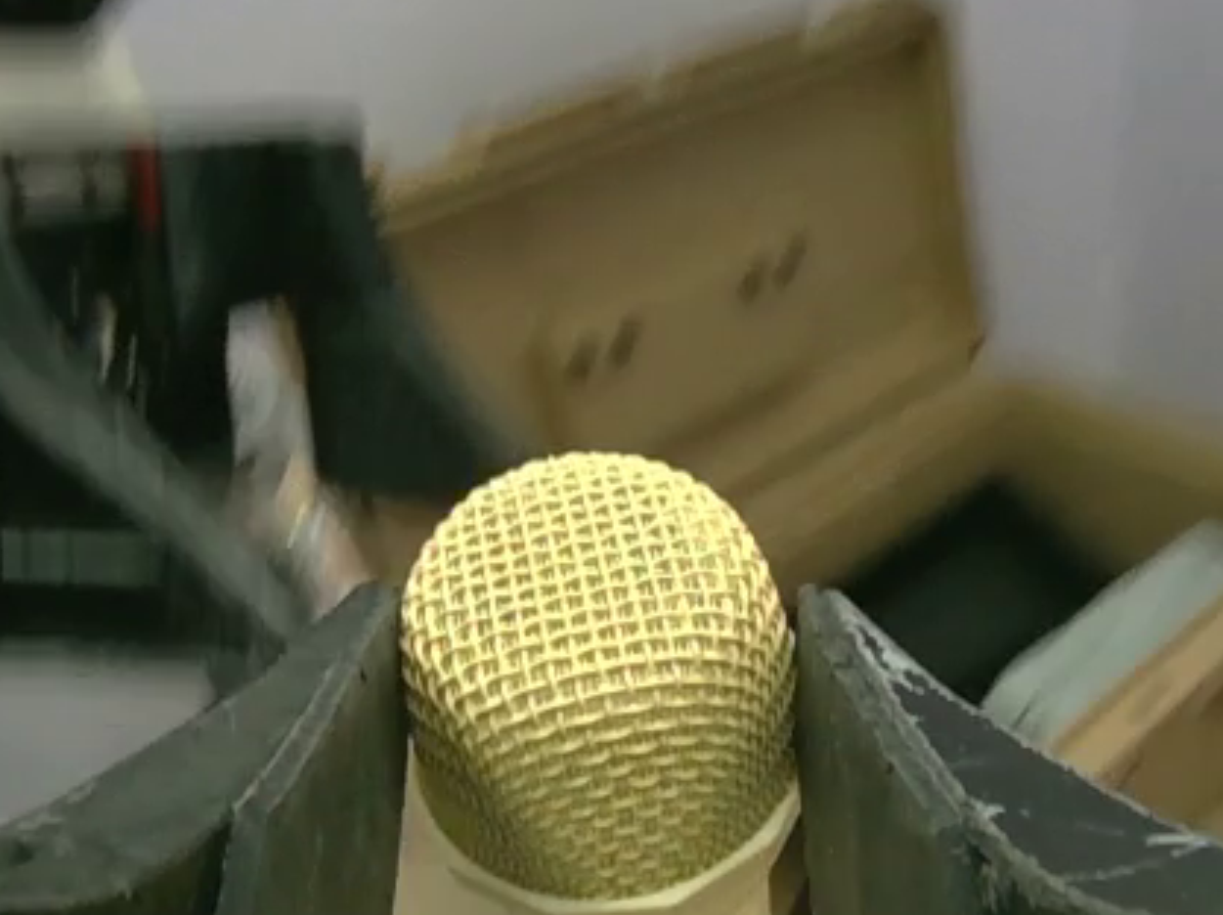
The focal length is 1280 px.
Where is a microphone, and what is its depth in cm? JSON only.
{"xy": [599, 634], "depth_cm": 11.9}
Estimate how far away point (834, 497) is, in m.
0.724
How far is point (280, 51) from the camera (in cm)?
65.2
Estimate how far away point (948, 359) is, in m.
0.807
